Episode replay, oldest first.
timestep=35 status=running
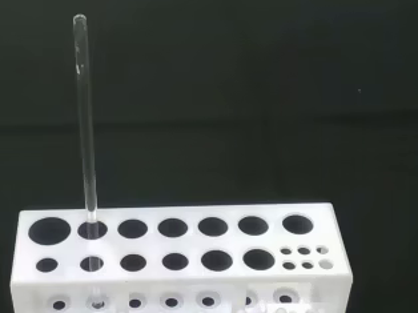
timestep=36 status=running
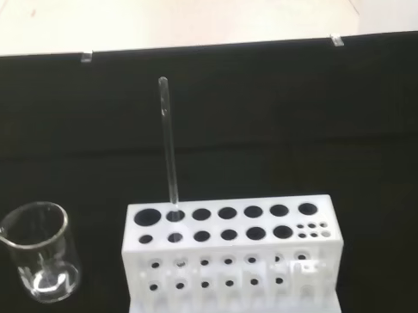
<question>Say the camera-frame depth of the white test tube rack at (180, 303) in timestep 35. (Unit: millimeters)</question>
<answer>Approximately 556 millimeters.</answer>
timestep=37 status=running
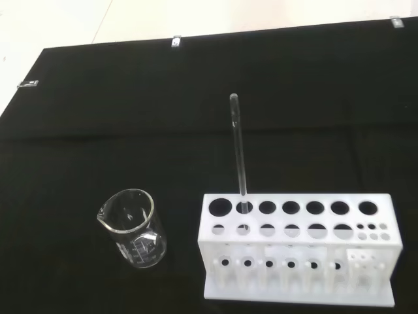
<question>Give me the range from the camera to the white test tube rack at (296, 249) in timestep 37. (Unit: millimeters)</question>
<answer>Approximately 471 millimeters.</answer>
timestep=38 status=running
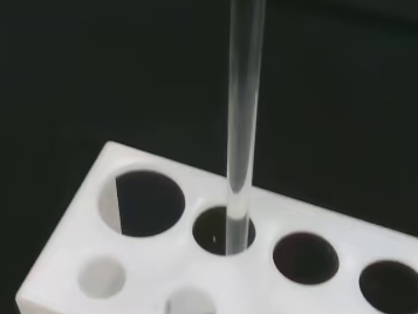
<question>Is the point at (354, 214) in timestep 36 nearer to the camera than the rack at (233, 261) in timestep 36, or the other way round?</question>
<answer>The rack at (233, 261) in timestep 36.</answer>
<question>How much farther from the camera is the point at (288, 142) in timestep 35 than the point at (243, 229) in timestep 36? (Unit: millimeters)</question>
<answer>242 millimeters.</answer>
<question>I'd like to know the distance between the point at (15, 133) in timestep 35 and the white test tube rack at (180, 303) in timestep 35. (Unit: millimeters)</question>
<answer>Approximately 311 millimeters.</answer>
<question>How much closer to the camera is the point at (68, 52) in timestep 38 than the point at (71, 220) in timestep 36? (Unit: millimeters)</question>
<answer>279 millimeters.</answer>
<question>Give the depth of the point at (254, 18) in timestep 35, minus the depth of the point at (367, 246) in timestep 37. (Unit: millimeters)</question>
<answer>528 millimeters.</answer>
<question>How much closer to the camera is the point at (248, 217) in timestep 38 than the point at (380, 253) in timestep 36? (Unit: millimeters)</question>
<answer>391 millimeters.</answer>
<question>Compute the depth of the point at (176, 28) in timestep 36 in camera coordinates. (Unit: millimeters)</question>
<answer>Approximately 2349 millimeters.</answer>
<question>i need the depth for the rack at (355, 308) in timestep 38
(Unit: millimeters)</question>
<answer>Approximately 226 millimeters.</answer>
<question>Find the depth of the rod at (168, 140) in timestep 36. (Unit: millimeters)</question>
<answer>Approximately 529 millimeters.</answer>
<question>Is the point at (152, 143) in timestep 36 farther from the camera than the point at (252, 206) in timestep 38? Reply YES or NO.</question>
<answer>YES.</answer>
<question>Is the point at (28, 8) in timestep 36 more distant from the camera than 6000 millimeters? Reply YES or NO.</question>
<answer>NO.</answer>
